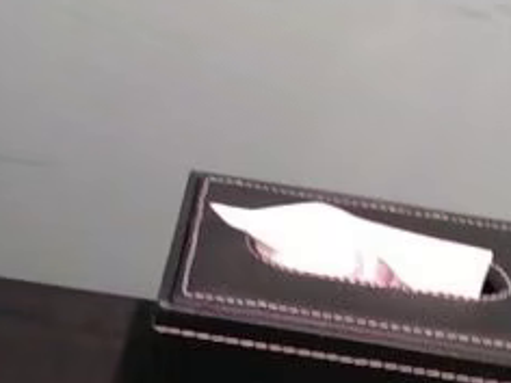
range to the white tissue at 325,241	362 mm
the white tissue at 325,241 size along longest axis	112 mm
